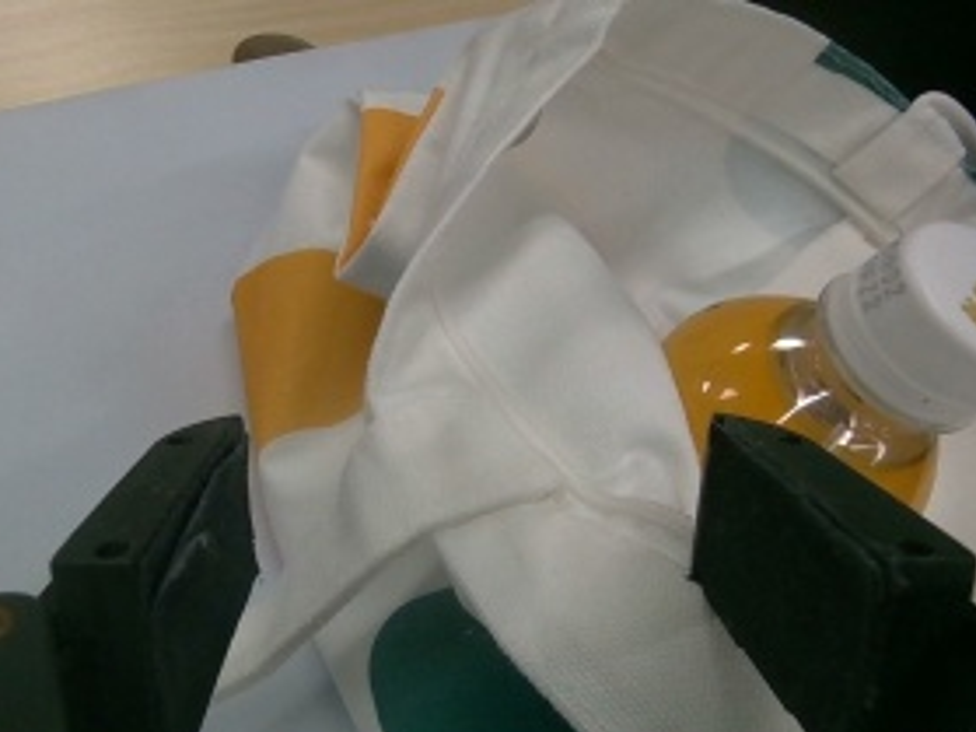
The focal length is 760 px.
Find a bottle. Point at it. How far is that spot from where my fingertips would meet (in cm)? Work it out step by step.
Where the fingertips would meet: at (467, 470), depth ≈ 11.4 cm
Bottle: at (869, 366), depth ≈ 12.4 cm
Ahead = object depth - fingertip depth = 12.4 - 11.4 = 1.0 cm
Right of the fingertips ≈ 6.7 cm
Down from the fingertips ≈ -1.6 cm
Distance = √(ahead² + right² + down²) = √(1.0² + 6.7² + (-1.6)²) = 7.0 cm
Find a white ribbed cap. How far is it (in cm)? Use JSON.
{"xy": [946, 327], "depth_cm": 11.3}
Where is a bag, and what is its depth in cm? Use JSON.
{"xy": [540, 278], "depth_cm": 14.3}
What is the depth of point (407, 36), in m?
0.381
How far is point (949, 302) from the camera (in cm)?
11.4
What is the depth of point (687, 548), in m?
0.101
